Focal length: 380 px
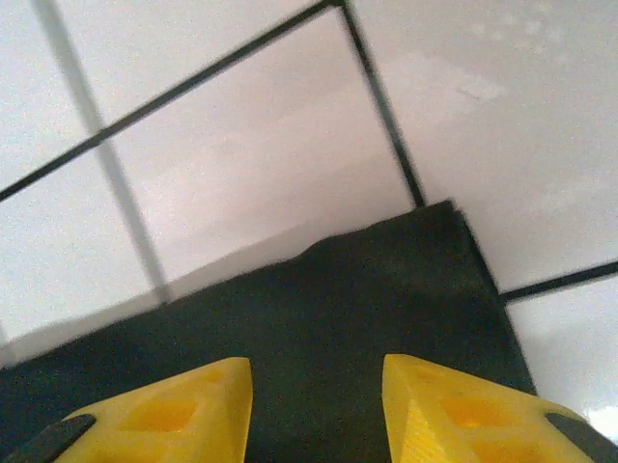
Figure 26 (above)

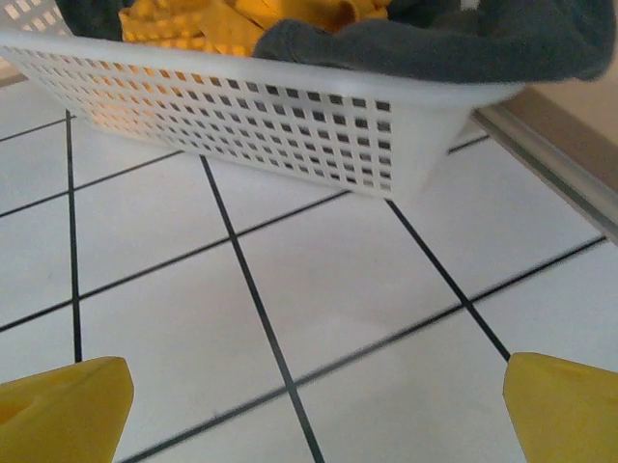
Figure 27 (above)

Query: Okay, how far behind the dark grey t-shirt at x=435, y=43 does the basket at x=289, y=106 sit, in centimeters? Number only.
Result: 4.6
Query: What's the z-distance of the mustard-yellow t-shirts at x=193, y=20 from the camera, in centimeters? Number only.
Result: 24.3
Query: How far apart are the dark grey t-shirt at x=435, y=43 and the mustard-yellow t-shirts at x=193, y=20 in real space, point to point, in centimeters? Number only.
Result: 17.4
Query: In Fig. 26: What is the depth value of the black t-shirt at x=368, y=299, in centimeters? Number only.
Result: 12.3
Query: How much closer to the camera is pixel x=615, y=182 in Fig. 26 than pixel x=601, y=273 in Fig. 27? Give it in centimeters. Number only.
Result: 10.1
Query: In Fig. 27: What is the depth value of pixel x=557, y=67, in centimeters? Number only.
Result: 14.5
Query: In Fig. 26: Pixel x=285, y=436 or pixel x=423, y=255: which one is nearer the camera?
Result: pixel x=423, y=255
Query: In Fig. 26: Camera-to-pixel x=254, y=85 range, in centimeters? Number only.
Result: 12.3
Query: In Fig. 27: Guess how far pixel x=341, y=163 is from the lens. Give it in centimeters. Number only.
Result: 22.0
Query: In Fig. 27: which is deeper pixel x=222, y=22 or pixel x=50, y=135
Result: pixel x=50, y=135
